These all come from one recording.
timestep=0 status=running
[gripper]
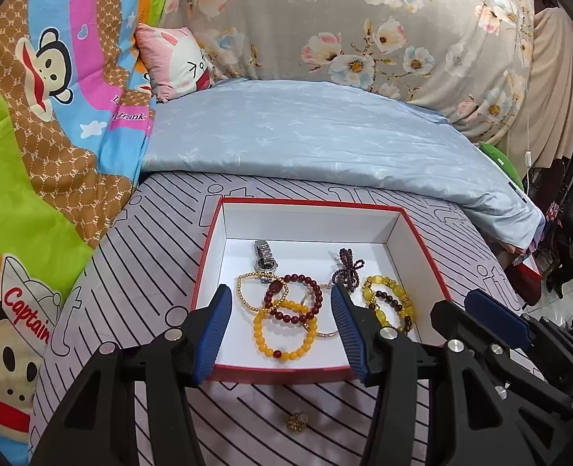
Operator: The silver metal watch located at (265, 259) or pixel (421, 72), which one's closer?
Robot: silver metal watch located at (265, 259)
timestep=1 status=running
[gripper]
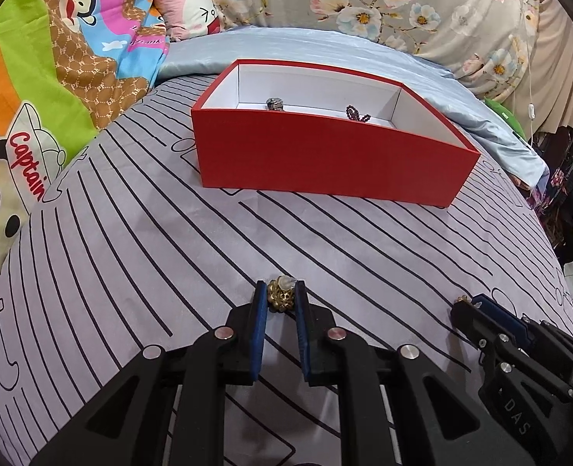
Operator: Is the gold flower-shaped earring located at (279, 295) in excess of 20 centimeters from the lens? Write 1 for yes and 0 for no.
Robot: 0
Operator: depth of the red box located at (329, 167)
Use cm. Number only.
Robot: 16.1
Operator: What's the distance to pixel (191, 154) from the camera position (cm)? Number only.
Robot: 20.0
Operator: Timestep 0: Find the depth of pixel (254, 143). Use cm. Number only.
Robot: 44.2
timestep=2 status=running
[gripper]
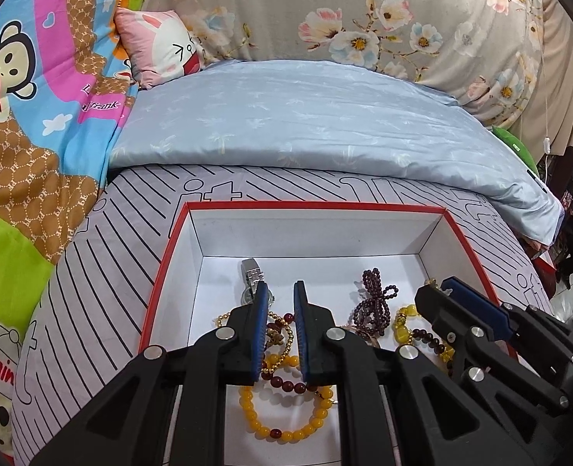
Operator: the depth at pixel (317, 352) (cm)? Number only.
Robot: 7.4
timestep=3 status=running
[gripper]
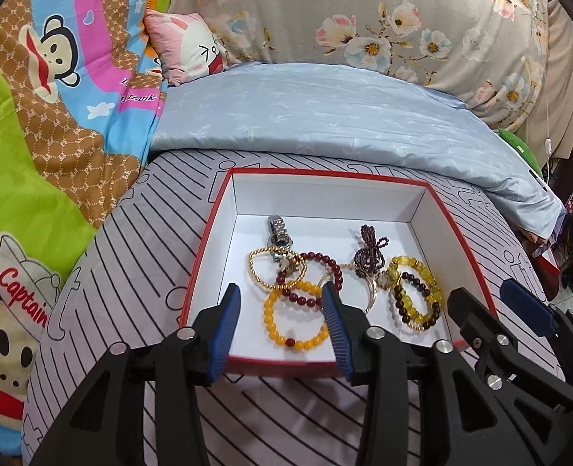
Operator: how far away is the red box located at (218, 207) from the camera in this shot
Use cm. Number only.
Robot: 20.1
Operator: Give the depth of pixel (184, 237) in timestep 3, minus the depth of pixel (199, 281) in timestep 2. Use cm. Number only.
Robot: 5.5
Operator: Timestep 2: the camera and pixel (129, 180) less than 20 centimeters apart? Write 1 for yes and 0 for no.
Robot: 0
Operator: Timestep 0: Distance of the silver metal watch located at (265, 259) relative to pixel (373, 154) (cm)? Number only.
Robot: 35.6
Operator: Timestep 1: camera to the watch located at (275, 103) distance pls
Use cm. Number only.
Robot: 25.1
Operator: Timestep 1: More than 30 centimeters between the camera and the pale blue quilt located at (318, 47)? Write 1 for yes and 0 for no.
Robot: 1
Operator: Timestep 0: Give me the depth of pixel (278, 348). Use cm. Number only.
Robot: 20.6
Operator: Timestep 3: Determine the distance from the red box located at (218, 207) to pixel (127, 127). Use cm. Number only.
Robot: 33.6
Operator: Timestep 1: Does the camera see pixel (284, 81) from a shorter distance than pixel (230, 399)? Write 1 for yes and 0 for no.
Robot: 0
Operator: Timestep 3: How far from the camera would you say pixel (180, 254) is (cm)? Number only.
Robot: 23.2
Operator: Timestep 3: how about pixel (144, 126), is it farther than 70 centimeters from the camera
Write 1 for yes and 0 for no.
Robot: 0
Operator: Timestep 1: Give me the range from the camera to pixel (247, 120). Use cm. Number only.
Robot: 13.1
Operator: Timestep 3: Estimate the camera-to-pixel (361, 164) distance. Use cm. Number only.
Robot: 37.7
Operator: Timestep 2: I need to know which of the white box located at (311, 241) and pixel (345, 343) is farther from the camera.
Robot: white box located at (311, 241)
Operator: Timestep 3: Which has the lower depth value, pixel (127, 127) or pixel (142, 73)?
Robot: pixel (127, 127)
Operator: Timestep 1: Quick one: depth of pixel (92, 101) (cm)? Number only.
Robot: 26.0
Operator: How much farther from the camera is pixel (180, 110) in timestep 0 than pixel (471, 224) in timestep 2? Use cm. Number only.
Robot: 32.2
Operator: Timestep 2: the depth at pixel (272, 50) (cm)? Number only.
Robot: 79.5
